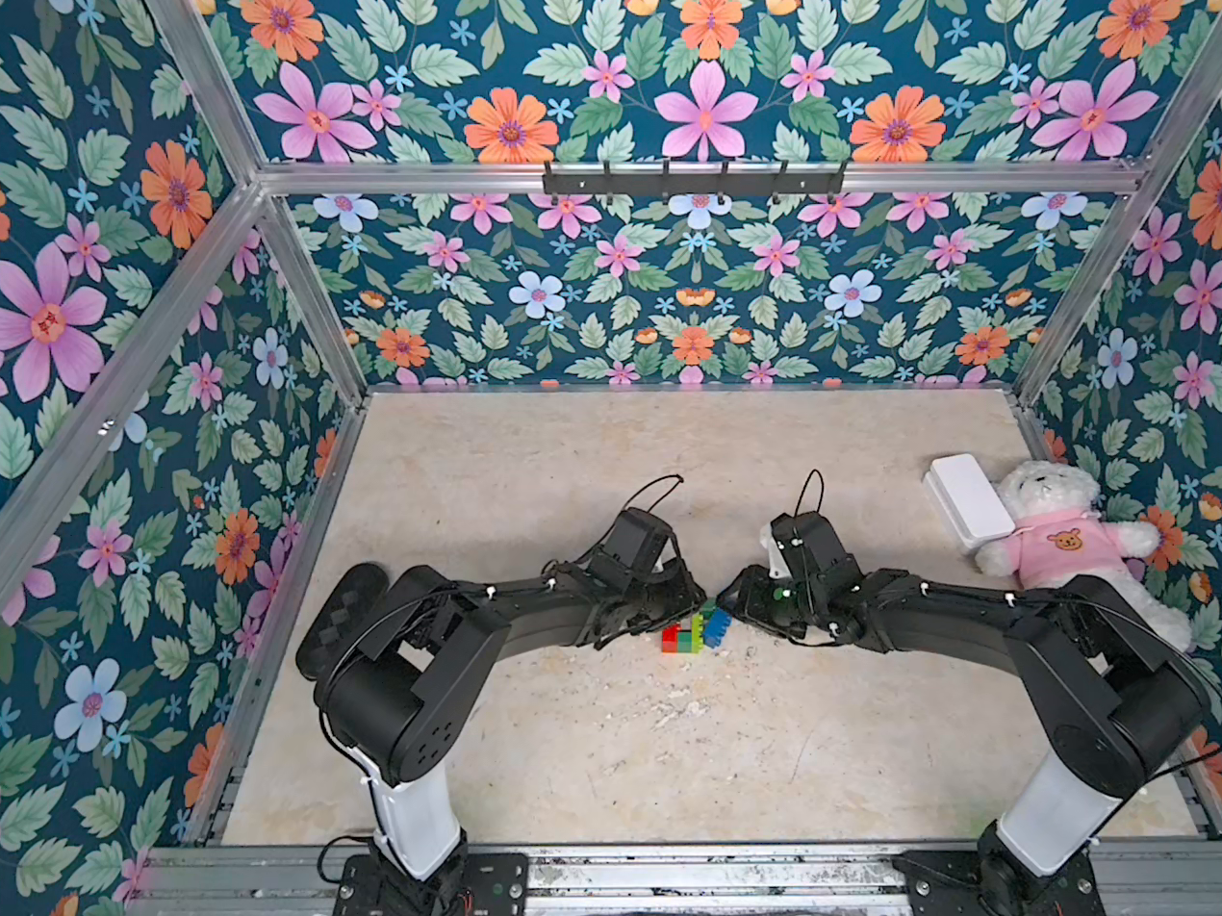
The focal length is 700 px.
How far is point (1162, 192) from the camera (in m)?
0.944
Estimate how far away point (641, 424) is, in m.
1.174
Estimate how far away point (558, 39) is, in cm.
82.4
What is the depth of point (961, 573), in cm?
99.9
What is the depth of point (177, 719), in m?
0.834
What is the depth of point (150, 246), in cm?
78.6
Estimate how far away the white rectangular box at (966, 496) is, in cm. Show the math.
Endpoints: (941, 455), (990, 538)
Physical span ≈ 13.9 cm
Span in the image = √((990 − 941)² + (538 − 455)²) = 96 px
Depth = focal length × physical span ÷ span in the image = 700 × 13.9 ÷ 96 = 101.4 cm
